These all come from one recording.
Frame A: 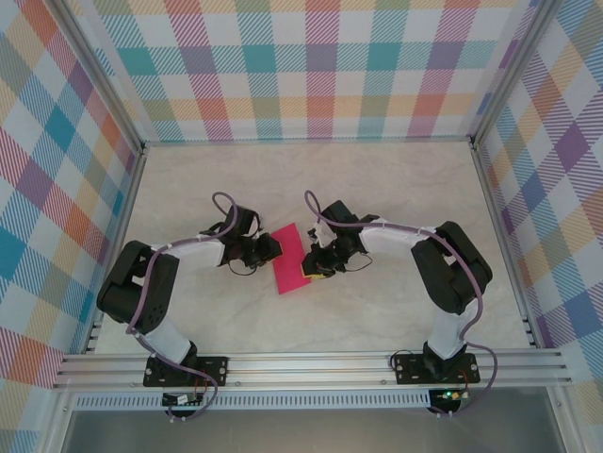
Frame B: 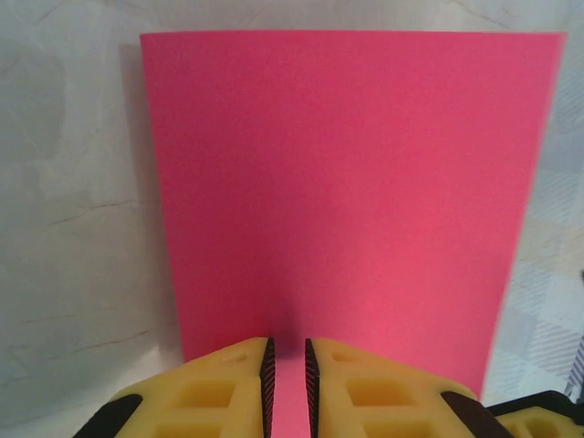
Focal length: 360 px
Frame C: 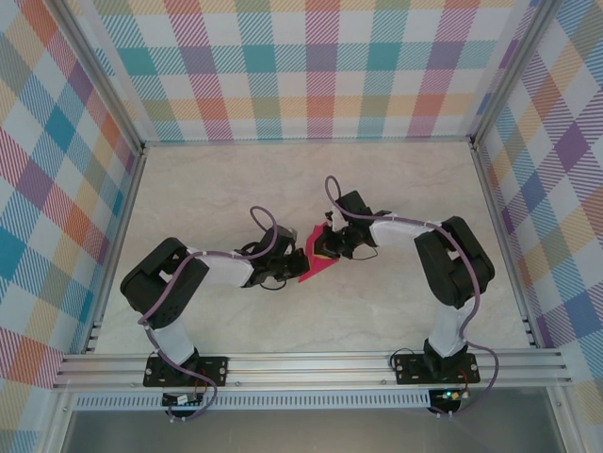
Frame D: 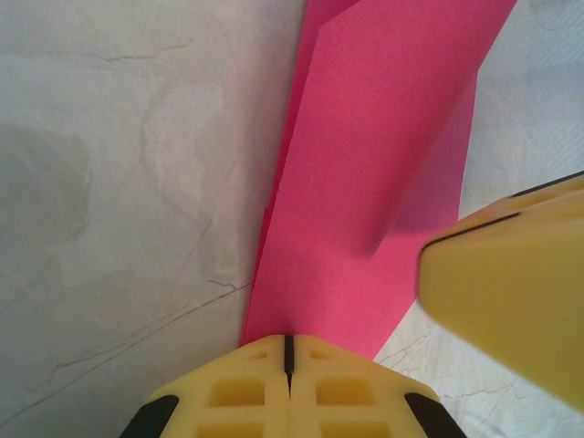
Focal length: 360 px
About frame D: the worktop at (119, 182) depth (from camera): 2.7 inches.
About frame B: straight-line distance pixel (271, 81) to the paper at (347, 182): 1.4 inches.
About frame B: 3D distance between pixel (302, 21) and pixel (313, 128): 1.2 inches.
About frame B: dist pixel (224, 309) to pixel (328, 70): 2.8 inches.
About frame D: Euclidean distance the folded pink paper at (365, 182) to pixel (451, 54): 2.4 inches.
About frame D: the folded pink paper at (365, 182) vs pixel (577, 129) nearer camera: The folded pink paper at (365, 182).
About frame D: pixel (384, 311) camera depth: 4.8 inches.
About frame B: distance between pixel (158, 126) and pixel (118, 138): 0.3 inches.
